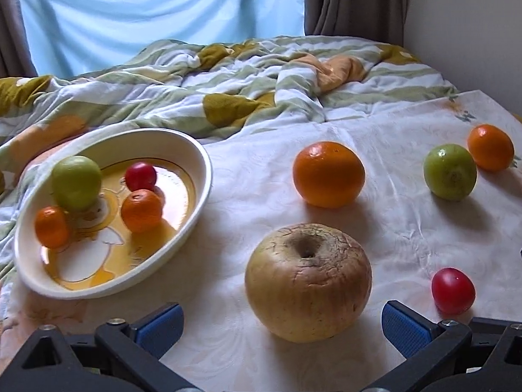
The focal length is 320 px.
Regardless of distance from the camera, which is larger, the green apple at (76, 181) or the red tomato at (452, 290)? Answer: The green apple
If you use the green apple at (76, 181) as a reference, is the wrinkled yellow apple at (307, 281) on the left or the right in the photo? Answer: Right
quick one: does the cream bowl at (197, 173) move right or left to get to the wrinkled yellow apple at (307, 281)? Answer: Right
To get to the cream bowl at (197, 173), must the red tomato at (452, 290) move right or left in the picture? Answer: Left
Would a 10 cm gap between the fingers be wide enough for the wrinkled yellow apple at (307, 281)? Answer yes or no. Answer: Yes
